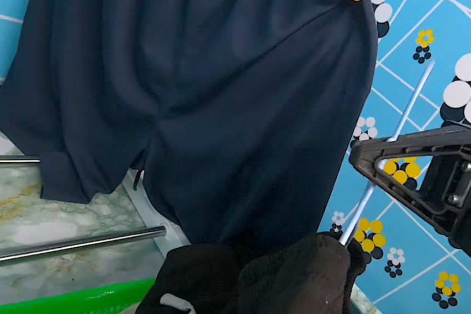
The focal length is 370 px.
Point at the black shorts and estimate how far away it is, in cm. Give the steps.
Position in the image: (192, 68)
Opposite edges: (29, 3), (362, 104)
Span in the image = sqrt((362 - 29)^2 + (104 - 3)^2) = 348 px
Physical span: about 45.0 cm
Distance from the camera = focal length * physical span / span in the image = 370 * 45.0 / 348 = 47.8 cm
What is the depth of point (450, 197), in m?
0.241
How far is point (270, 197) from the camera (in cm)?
48.4
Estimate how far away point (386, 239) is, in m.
0.825
